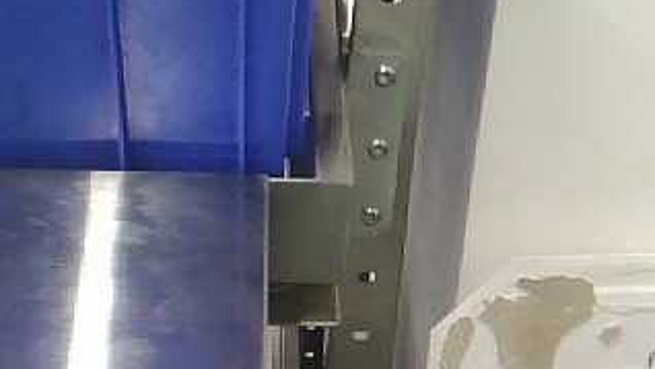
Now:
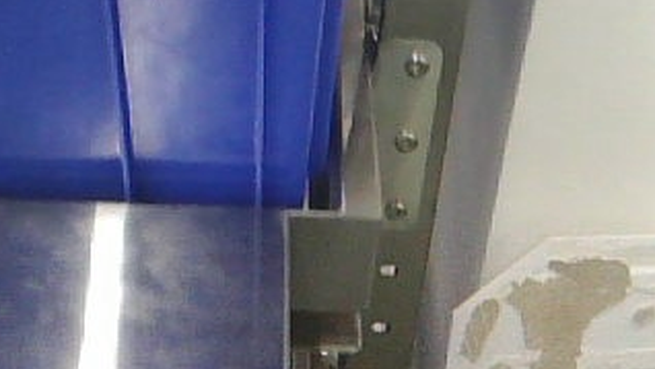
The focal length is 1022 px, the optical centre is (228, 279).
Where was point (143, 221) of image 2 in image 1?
[137, 180]
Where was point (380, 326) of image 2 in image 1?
[360, 335]
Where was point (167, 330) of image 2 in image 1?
[159, 252]
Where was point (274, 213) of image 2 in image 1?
[256, 176]
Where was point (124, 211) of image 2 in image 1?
[120, 173]
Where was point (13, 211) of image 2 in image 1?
[18, 175]
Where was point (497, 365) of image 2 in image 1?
out of view
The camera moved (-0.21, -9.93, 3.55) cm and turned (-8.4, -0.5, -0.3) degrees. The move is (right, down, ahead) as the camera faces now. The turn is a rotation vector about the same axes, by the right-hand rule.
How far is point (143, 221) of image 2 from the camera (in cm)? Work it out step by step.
Match in image 1: (137, 180)
Lens distortion: small
Without the rotation = (137, 180) rotated by (8.4, 0.5, 0.3) degrees = (145, 25)
Disparity in y = 25 - 221 = -196 px
Pixels from centre = 25 - 279 = -254 px
Depth = (focal length * move down - pixels from centre * move ahead) / disparity = (1022 * (-9.93) - (-254) * 3.55) / (-196) = (-10148.46 - (-901.7)) / (-196) = -9246.76 / (-196) = 47.2 cm
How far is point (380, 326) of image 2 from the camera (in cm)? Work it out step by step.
Match in image 1: (360, 335)
Lens distortion: small
Without the rotation = (360, 335) rotated by (8.4, 0.5, 0.3) degrees = (370, 186)
Disparity in y = 186 - 326 = -140 px
Pixels from centre = 186 - 279 = -93 px
Depth = (focal length * move down - pixels from centre * move ahead) / disparity = (1022 * (-9.93) - (-93) * 3.55) / (-140) = (-10148.46 - (-330.15)) / (-140) = -9818.31 / (-140) = 70.1 cm
